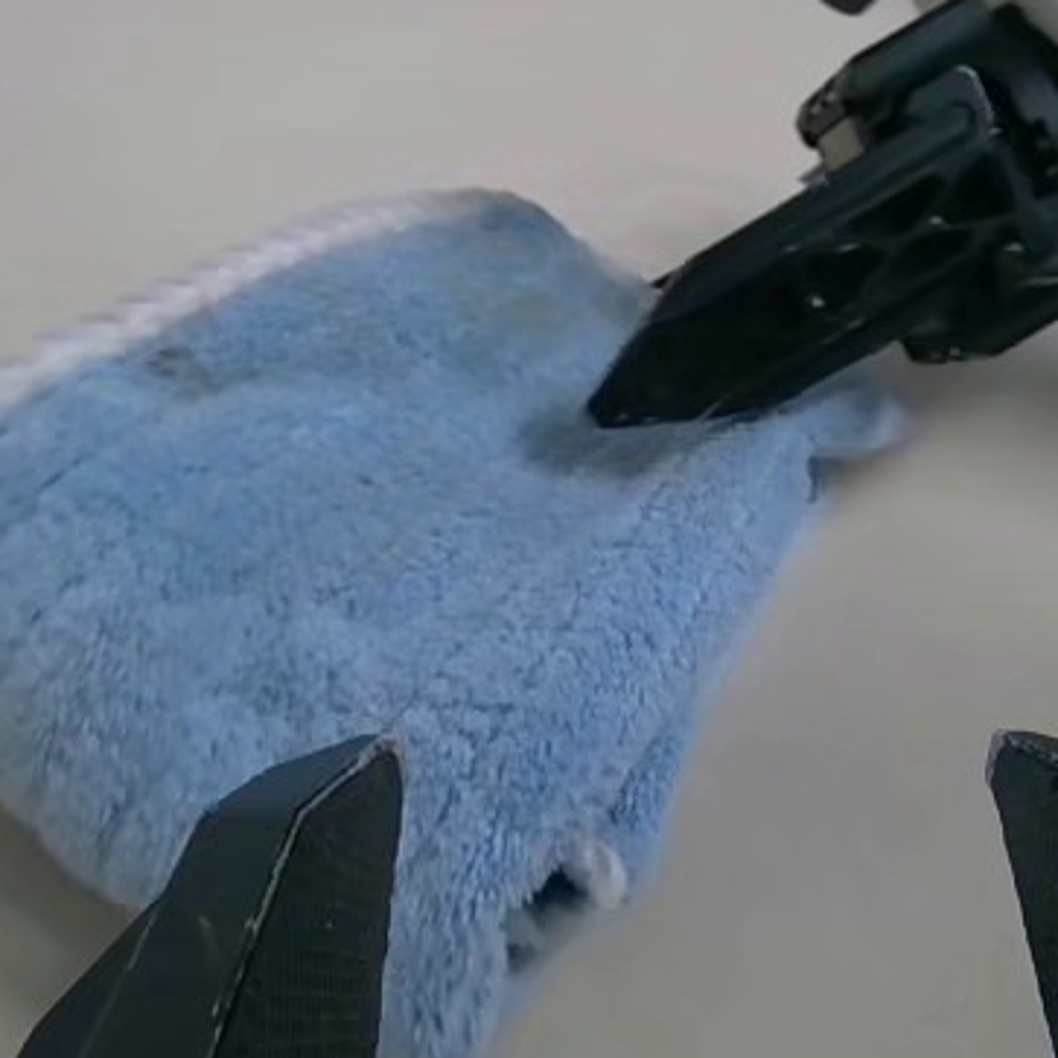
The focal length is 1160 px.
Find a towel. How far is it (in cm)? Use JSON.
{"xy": [304, 502], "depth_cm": 17.4}
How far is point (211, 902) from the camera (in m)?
0.071
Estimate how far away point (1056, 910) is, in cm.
9.2
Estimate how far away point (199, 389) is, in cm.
18.3
